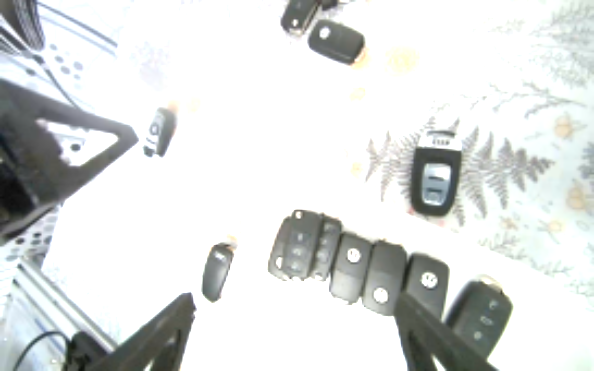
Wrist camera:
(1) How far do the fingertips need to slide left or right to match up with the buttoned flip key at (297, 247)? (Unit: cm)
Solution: right 0.2
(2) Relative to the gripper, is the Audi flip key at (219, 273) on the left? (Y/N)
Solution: Y
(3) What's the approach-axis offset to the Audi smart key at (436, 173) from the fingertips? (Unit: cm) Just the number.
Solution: 11.9
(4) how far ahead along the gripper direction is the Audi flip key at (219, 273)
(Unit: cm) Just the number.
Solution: 11.8
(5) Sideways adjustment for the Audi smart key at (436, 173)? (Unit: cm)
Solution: right 13.3
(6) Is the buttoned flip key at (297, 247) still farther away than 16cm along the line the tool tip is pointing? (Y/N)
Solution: N
